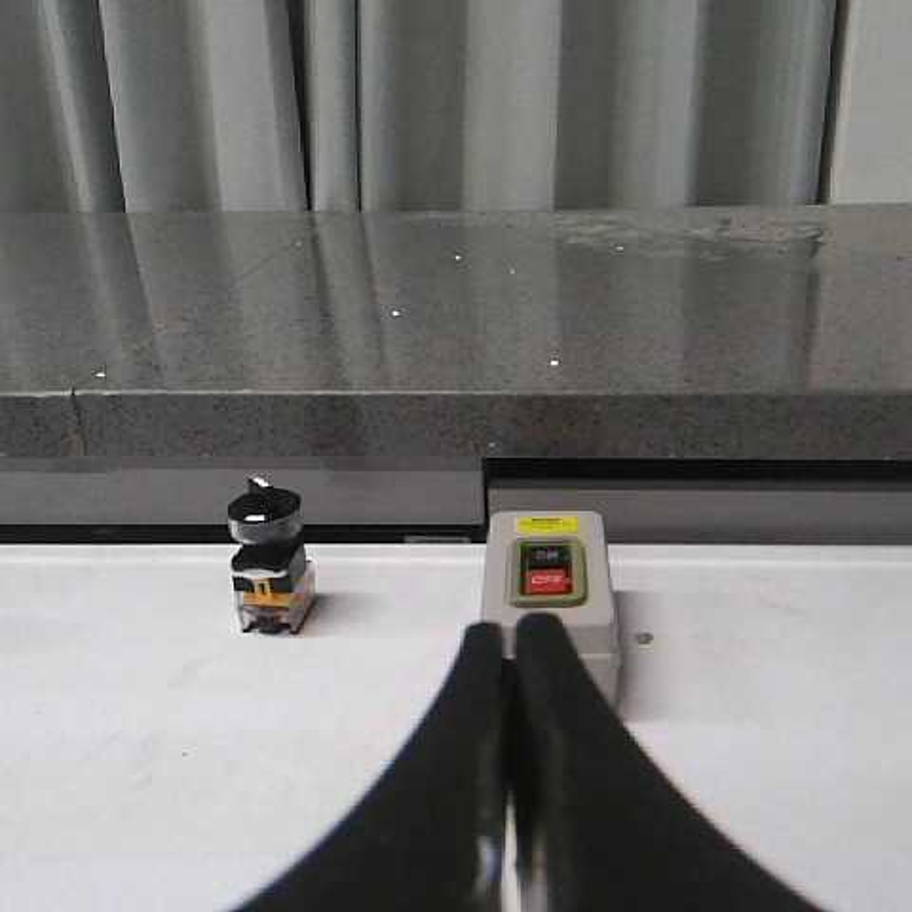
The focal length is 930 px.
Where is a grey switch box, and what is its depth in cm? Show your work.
Location: (548, 559)
Opposite edges: (483, 608), (614, 608)
Apparent size = 614 - 483 = 131 px
True size ≈ 5.5 cm
Distance from the camera = focal length × true size / apparent size = 930 × 5.5 / 131 = 39.0 cm
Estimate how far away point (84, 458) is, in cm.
52.9
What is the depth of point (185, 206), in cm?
115.1
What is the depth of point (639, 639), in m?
0.451
